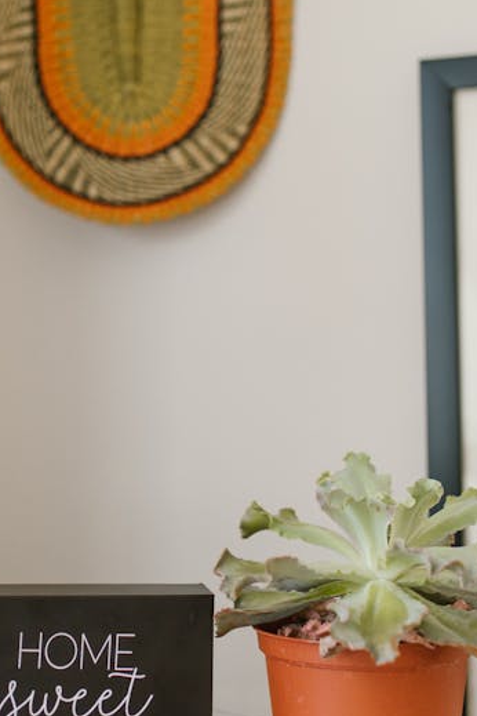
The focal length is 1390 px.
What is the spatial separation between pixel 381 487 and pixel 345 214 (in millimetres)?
318

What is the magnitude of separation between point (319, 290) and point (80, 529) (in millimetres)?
286

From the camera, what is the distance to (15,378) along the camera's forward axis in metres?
1.20

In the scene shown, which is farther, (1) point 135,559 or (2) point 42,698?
(1) point 135,559

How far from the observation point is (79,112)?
1.15 m

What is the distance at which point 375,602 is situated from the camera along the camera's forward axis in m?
0.77

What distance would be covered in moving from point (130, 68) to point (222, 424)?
302mm

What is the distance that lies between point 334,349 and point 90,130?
0.27m

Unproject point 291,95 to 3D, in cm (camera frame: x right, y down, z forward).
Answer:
(4, -21, 112)

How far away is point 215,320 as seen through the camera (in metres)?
1.14

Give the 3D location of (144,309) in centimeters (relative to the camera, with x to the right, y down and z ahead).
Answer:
(-8, -4, 116)

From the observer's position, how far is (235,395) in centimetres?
113

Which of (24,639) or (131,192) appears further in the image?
(131,192)

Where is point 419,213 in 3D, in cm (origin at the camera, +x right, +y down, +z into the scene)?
(14, -11, 108)

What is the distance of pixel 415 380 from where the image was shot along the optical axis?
1.08 metres

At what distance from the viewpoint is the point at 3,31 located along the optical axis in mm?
1179

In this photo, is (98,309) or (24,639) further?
(98,309)

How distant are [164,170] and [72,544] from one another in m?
0.32

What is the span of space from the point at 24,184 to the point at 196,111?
0.16 metres

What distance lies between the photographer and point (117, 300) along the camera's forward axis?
117 cm

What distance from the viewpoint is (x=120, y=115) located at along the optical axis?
1136 mm
